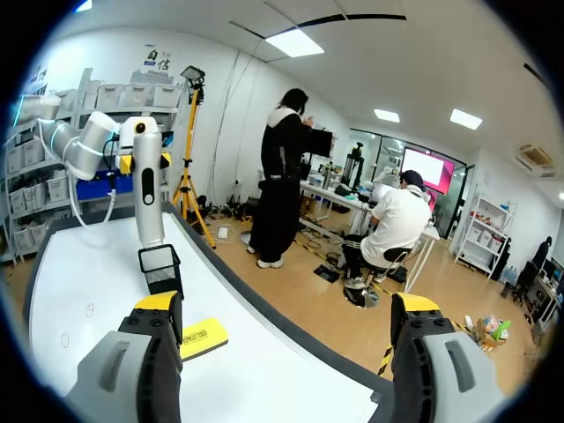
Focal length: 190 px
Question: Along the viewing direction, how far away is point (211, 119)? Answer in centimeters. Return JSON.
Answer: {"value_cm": 222.5}

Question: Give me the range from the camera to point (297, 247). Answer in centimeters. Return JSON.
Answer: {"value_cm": 225.1}

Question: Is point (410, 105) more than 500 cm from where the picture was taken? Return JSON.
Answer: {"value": false}

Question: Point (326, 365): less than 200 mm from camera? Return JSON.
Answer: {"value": false}

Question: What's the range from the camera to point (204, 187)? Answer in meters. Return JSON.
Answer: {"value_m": 2.538}

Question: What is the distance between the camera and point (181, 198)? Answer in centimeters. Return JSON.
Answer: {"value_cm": 217.0}

